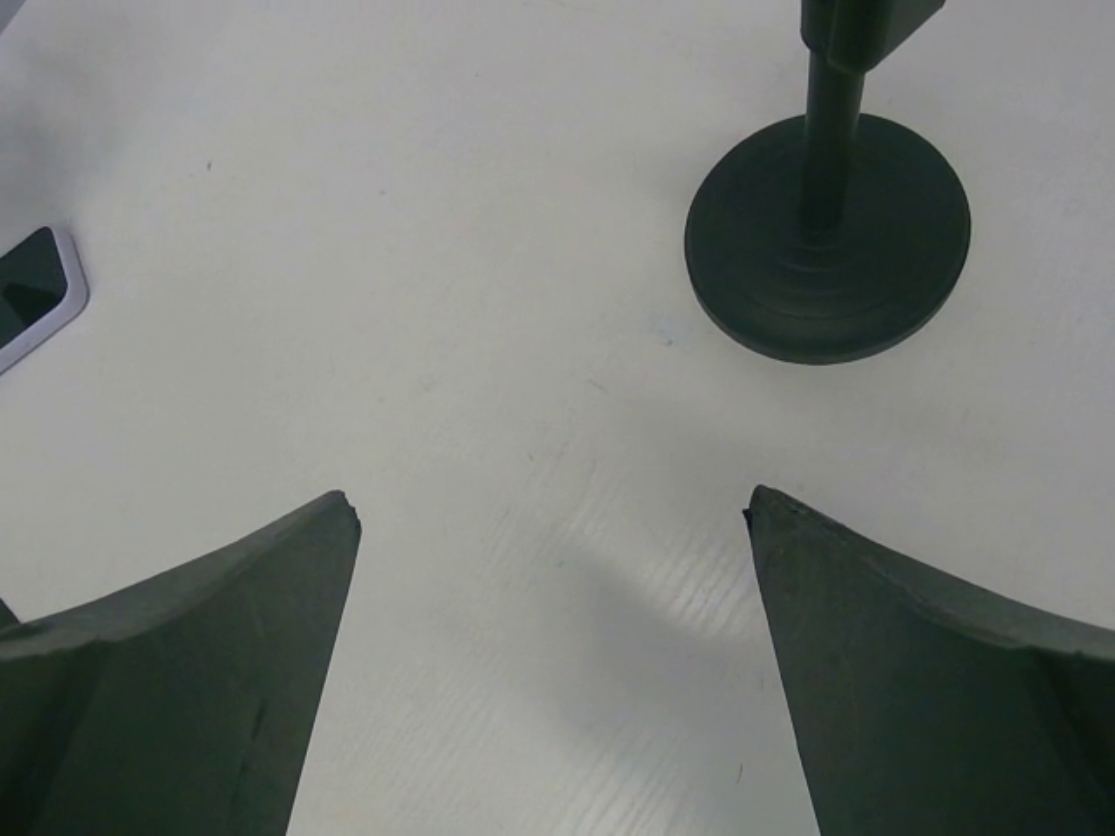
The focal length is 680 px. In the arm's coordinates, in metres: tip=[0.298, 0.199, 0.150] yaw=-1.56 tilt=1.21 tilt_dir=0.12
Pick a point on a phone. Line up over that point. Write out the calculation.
Phone: pixel (44, 291)
Going straight down, the gripper lands at: (658, 569)
Offset right in the picture ~ -0.368 m
Offset up in the picture ~ 0.179 m
Picture right, in the arm's axes = (cos(yaw), sin(yaw)) = (cos(-1.56), sin(-1.56)) = (0.011, -1.000)
Picture up, in the arm's axes = (-sin(yaw), cos(yaw)) = (1.000, 0.011)
Move = offset right * picture right + offset up * picture up = -0.368 * (0.011, -1.000) + 0.179 * (1.000, 0.011) = (0.175, 0.370) m
Target = tip + move = (0.298, 0.199) + (0.175, 0.370) = (0.473, 0.569) m
Distance to move = sqrt(0.175**2 + 0.370**2) = 0.409 m
Lined up before the move (within 0.02 m)? 0.409 >= 0.02, so no
